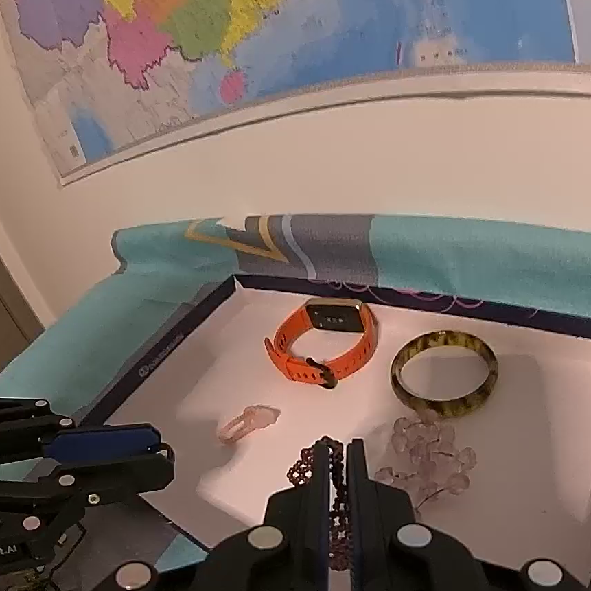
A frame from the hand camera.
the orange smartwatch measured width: 68 millimetres
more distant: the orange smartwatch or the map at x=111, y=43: the map
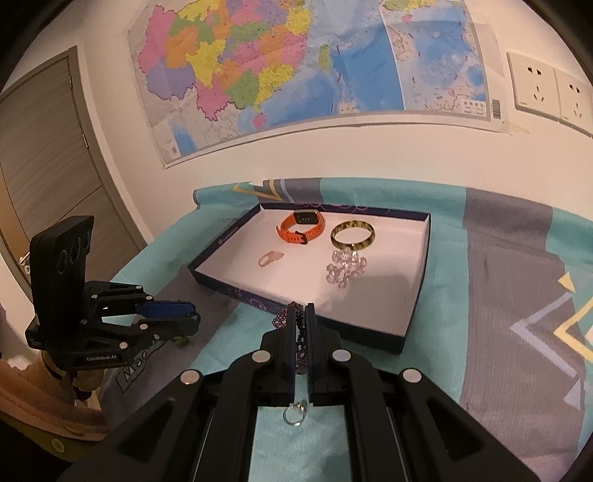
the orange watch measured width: 70 millimetres
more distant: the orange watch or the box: the orange watch
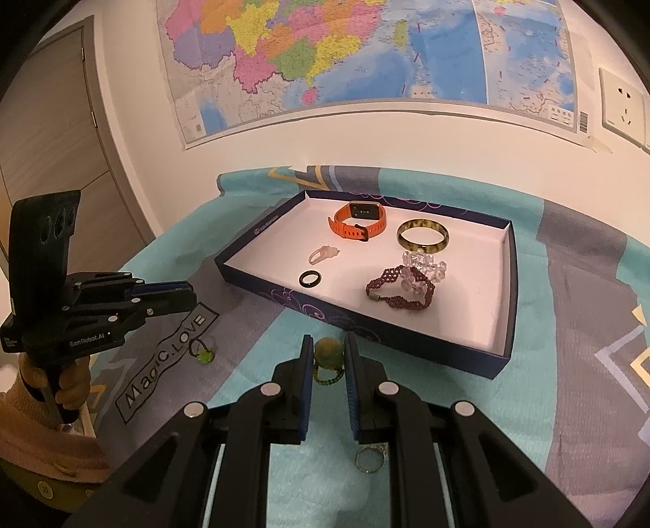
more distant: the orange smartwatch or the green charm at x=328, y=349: the orange smartwatch
